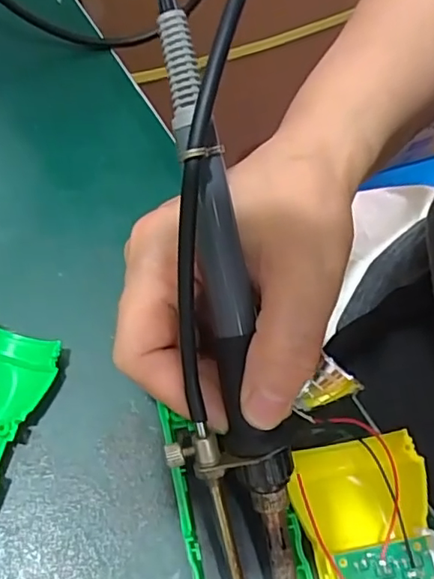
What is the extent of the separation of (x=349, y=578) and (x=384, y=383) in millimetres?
139

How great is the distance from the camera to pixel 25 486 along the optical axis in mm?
219

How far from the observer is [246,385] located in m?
0.172

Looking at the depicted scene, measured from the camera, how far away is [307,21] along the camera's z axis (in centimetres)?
69.4

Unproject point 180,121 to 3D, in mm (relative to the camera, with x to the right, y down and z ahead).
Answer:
(-12, -49, 171)

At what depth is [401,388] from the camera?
0.315 metres

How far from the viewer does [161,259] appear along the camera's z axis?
18.0cm

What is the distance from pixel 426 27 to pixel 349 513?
201 mm

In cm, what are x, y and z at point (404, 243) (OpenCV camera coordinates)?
(11.7, -2.7, 37.1)

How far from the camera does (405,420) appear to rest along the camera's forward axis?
0.310m

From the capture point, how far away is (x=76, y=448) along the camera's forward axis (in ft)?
0.750

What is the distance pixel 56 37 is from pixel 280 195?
7.80 inches

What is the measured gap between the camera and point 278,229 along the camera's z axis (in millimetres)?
182

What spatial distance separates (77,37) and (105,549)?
264mm

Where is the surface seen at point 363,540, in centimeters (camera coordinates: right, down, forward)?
(5.7, 9.9, 21.8)

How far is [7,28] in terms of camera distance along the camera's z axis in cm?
32.6

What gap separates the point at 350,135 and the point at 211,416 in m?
0.114
